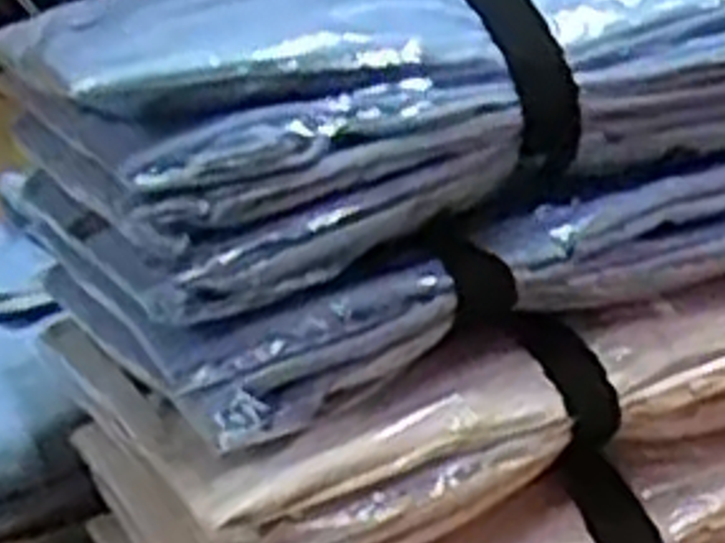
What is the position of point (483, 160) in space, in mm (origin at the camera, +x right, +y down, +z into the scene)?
(35, -32, 438)

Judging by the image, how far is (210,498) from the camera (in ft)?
1.376

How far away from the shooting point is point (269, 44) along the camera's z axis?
1.377 ft

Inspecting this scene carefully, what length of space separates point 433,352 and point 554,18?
107mm

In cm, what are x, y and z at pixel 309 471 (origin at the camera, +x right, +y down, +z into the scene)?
(-1.5, 5.6, 42.8)

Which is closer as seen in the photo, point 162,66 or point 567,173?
point 162,66

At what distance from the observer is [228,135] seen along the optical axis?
40.2 cm

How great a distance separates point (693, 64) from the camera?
0.454 m

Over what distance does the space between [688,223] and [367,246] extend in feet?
0.360

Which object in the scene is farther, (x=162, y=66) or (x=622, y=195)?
(x=622, y=195)

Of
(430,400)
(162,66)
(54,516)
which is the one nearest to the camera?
(162,66)

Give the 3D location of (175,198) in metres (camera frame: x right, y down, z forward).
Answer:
(-0.048, -0.019, 0.398)

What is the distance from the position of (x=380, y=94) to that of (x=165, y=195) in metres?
0.067

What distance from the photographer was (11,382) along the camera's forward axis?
0.631 meters

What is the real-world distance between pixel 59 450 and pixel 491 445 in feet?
0.775

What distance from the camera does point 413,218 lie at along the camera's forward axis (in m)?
0.434

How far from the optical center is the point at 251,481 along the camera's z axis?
42.4cm

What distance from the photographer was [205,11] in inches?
17.11

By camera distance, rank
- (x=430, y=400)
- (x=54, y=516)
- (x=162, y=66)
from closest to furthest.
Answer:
(x=162, y=66) → (x=430, y=400) → (x=54, y=516)

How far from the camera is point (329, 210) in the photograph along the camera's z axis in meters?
0.420

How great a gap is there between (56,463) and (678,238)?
0.929 feet

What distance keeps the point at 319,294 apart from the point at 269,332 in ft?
0.058

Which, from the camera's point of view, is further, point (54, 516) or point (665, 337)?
point (54, 516)
